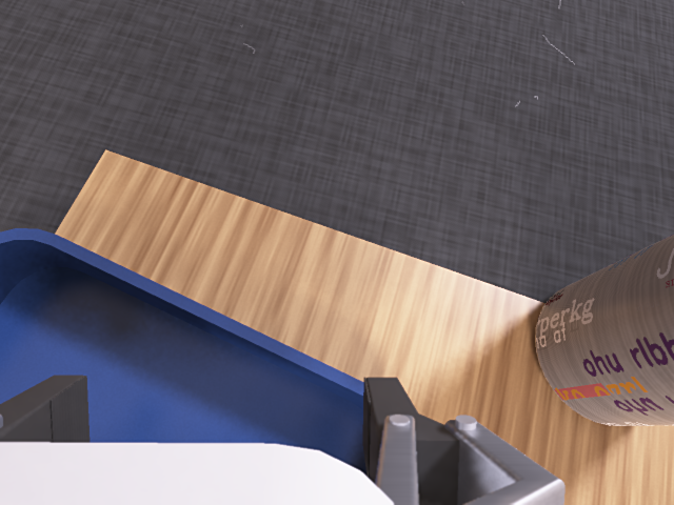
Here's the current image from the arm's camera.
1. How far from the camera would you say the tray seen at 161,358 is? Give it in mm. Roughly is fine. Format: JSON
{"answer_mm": 196}
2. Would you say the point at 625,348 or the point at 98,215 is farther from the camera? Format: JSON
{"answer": "point at 98,215"}
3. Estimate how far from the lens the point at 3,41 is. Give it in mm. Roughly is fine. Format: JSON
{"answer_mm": 242}
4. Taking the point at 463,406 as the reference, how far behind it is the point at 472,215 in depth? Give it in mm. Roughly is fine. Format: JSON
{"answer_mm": 35}
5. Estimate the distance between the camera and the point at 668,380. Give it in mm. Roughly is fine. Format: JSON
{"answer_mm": 152}
